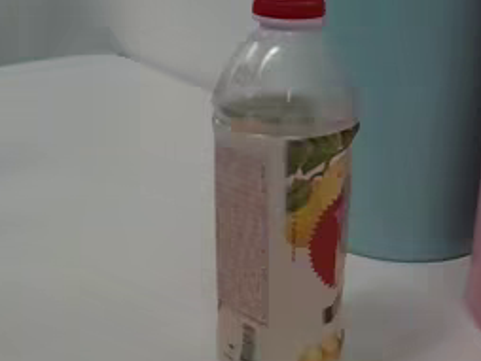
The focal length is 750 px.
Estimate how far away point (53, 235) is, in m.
0.54
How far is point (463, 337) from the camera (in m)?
0.44
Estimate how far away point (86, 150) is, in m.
0.70
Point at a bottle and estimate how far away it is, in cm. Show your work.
Pixel: (288, 180)
Endpoints: (214, 177), (351, 177)
Size in pixels = 351 - 214 = 137 px
True size: about 6.2 cm
Depth = focal length * true size / size in pixels = 750 * 6.2 / 137 = 33.9 cm
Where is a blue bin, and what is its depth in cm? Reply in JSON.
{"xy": [400, 74], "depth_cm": 45.1}
